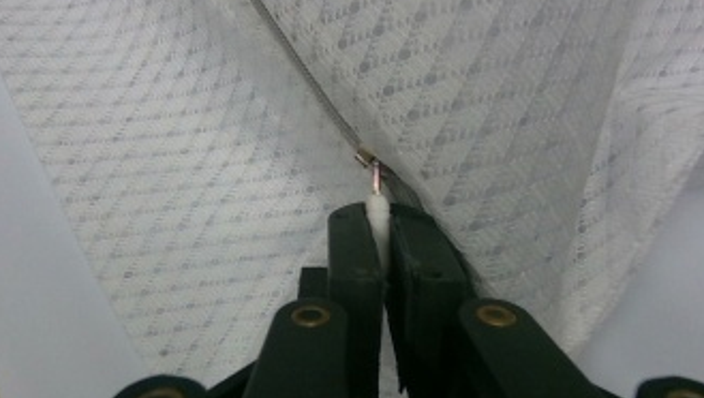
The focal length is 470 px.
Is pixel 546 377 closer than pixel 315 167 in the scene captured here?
Yes

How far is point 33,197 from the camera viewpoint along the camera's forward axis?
14.1cm

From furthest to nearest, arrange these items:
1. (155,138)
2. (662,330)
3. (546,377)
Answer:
(155,138)
(662,330)
(546,377)

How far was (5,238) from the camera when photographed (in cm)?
13.9

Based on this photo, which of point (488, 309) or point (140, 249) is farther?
point (140, 249)

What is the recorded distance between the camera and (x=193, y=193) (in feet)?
0.470

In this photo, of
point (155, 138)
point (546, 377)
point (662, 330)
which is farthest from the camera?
point (155, 138)

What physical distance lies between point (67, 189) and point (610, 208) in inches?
6.13

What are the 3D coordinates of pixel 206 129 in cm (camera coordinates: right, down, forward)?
(-4.5, -2.2, 14.4)

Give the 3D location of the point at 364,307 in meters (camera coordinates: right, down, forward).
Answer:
(0.002, 0.018, 0.075)

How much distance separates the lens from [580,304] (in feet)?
0.354

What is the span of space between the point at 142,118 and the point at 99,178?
0.024 metres

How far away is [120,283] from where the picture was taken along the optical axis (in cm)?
13.5

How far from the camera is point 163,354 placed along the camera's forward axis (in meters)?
0.130

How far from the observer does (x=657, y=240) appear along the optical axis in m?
0.127

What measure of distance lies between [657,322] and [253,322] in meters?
0.107

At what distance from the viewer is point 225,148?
5.52 inches

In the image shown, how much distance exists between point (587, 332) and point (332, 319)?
2.86 inches

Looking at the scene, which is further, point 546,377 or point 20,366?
point 20,366

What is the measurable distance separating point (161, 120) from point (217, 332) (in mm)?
70

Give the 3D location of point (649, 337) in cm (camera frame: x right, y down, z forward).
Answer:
(7.8, 3.6, 12.3)

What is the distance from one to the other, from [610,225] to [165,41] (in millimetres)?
145

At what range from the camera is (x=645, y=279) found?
0.125m
